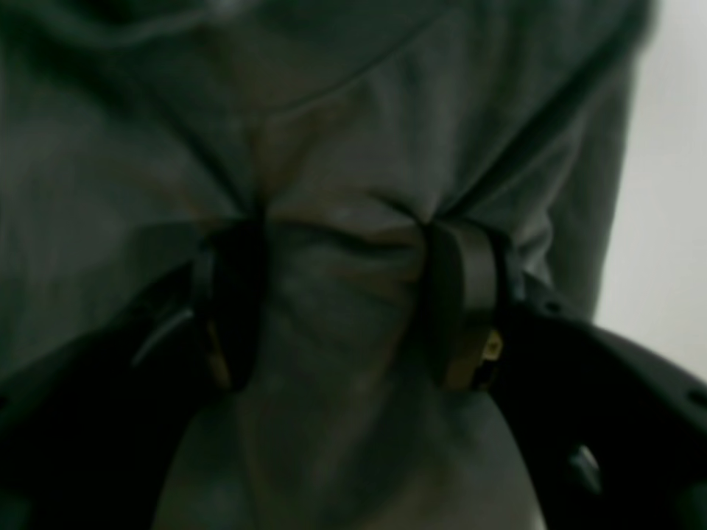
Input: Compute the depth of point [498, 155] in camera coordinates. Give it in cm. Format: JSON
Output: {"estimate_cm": 10.8}
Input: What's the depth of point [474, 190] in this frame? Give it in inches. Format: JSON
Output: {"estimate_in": 4.3}
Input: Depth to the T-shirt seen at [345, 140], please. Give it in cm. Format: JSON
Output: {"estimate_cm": 10.6}
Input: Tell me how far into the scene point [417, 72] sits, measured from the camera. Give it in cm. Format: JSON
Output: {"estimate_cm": 10.3}
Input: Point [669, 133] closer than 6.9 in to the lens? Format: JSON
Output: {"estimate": true}
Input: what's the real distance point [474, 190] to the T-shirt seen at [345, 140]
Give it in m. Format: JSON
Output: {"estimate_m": 0.037}
